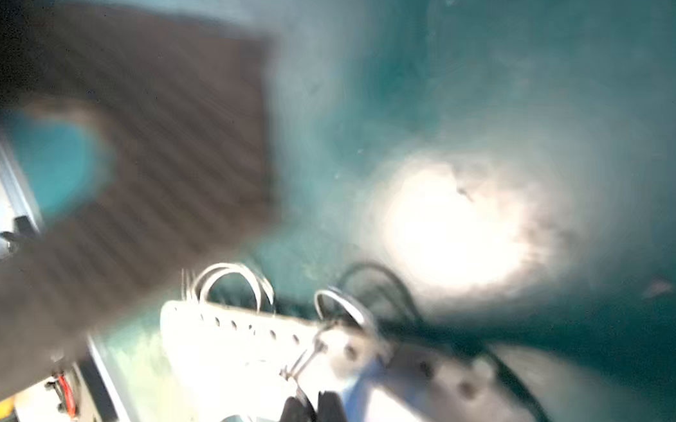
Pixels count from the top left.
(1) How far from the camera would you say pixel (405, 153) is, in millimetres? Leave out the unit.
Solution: 89
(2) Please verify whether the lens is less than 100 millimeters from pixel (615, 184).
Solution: yes
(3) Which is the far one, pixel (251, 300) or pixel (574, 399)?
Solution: pixel (251, 300)
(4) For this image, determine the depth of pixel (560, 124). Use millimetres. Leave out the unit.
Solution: 70
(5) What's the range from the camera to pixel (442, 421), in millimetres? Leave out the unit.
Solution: 94
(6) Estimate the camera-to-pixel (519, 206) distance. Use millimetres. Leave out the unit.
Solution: 78
